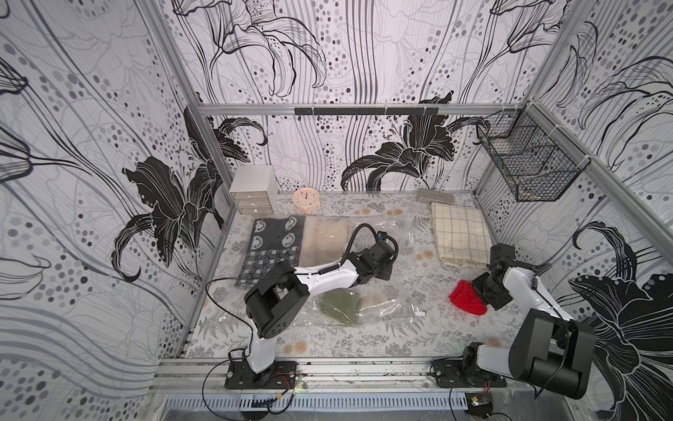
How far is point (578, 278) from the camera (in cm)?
74.1
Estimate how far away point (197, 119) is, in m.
0.948
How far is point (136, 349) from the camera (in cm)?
69.9
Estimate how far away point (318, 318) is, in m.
0.856
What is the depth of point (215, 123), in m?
0.990
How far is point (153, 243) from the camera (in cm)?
75.1
